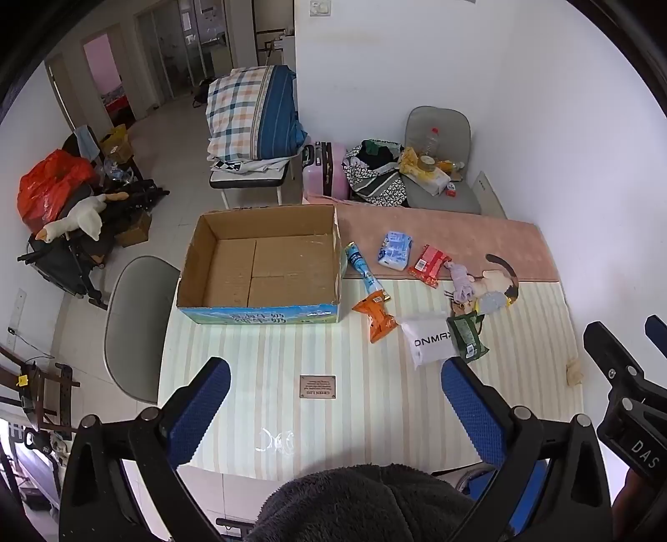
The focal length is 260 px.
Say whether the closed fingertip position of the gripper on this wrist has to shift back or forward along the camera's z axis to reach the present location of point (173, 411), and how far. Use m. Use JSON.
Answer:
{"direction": "back", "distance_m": 0.061}

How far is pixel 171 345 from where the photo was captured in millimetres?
519

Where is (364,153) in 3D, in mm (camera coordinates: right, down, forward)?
(162, -707, 1265)

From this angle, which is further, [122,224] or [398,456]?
[122,224]

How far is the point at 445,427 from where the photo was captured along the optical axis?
46.6 cm

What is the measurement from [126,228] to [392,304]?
197.5cm

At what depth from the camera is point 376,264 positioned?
640 mm

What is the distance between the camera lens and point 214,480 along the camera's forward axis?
2.819ft

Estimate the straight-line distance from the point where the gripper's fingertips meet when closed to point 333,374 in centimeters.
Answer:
41.7

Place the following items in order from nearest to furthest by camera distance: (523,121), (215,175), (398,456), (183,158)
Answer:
1. (398,456)
2. (523,121)
3. (215,175)
4. (183,158)

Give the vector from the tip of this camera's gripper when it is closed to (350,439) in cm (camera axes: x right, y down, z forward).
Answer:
(3.3, 28.6, 32.6)

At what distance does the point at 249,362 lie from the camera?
518mm

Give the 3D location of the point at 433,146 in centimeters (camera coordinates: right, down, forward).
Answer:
(53.4, -73.2, 116.2)

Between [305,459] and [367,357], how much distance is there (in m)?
0.262

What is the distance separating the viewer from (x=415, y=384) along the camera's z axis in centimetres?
51.2

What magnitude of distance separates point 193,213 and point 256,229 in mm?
1409

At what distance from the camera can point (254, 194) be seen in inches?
68.67

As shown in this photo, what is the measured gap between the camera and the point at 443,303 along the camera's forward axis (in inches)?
23.62

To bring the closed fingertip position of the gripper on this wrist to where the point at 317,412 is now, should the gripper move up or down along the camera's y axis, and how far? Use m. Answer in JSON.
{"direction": "down", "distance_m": 0.232}

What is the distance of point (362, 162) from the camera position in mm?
1247

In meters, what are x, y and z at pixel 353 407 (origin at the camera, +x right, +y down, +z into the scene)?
(0.040, 0.259, 0.487)

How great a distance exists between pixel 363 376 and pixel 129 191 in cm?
211.6

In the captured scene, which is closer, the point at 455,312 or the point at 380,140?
the point at 455,312

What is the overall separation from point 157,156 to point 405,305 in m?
2.983

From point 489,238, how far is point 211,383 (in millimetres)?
840

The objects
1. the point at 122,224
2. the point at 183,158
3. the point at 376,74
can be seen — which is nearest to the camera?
the point at 376,74

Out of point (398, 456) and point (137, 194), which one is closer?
point (398, 456)
